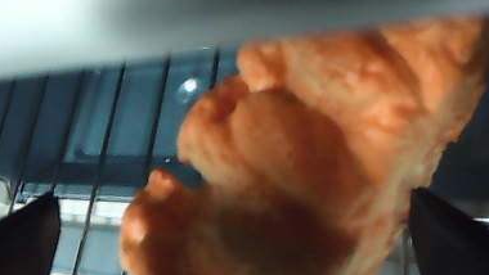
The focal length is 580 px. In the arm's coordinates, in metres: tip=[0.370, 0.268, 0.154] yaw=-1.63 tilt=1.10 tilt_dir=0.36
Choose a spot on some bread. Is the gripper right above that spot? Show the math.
Bread: at (300, 202)
Spot straight below the gripper: (239, 209)
Gap right in the picture ≈ 0.017 m
Gap up in the picture ≈ -0.003 m
Picture right, in the arm's axes = (cos(yaw), sin(yaw)) = (cos(-1.63), sin(-1.63)) = (-0.059, -0.998)
Picture up, in the arm's axes = (-sin(yaw), cos(yaw)) = (0.998, -0.059)
Move = gap right × picture right + gap up × picture up = 0.017 × (-0.059, -0.998) + (-0.003) × (0.998, -0.059) = (-0.004, -0.017) m
Target = tip + move = (0.370, 0.268) + (-0.004, -0.017) = (0.366, 0.251) m
Distance to move = √((-0.004)² + (-0.017)²) = 0.017 m
Lined up (within 0.02 m)? 0.017 < 0.02, so yes
